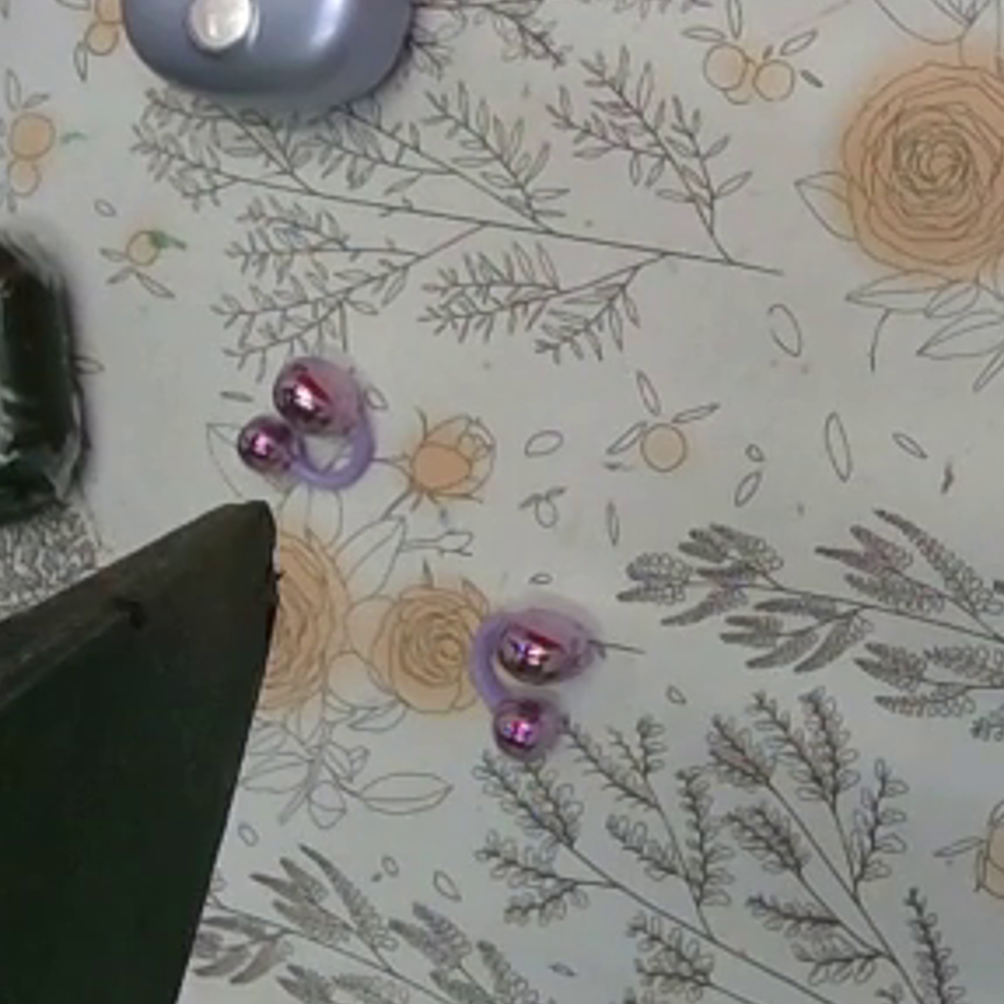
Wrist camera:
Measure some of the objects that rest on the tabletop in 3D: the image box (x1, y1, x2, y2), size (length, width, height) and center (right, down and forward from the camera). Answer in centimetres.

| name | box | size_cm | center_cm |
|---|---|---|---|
| purple bead hair tie | [469, 605, 598, 759] | [3.0, 2.6, 1.6] | [0.3, 3.3, 27.9] |

